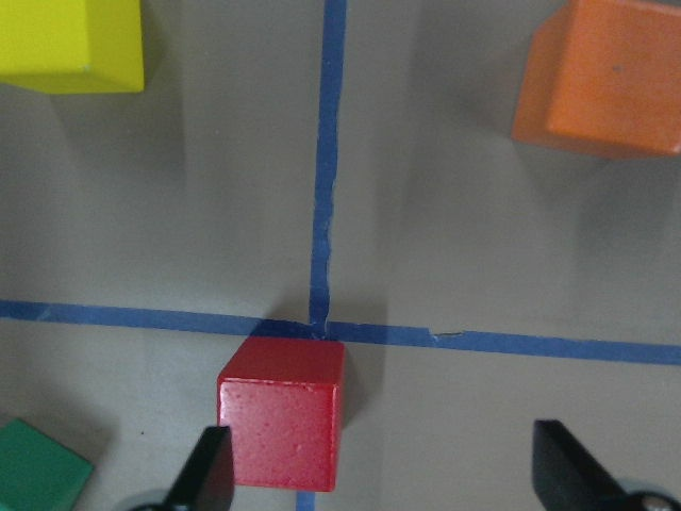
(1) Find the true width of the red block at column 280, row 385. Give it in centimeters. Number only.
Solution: 5.0
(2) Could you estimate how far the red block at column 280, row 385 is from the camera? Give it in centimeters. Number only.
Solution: 19.8
